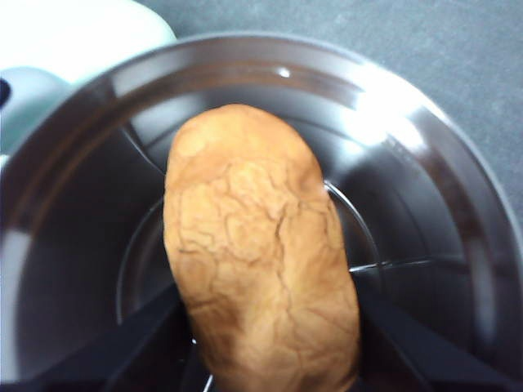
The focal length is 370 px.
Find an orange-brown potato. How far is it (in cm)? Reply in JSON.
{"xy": [252, 252], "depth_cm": 9.6}
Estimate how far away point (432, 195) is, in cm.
12.1
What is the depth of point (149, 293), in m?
0.15
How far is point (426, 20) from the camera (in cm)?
28.2
